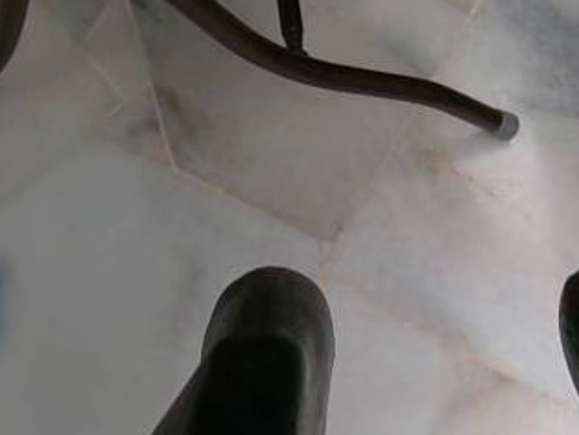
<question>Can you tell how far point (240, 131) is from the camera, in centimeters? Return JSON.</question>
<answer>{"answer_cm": 73.8}</answer>
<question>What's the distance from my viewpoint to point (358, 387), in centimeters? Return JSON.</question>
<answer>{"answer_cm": 65.3}</answer>
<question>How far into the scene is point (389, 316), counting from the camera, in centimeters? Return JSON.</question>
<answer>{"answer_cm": 67.3}</answer>
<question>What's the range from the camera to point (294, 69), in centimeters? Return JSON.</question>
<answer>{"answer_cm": 58.6}</answer>
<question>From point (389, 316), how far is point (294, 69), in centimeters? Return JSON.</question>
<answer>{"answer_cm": 23.8}</answer>
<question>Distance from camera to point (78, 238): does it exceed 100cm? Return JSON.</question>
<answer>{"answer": false}</answer>
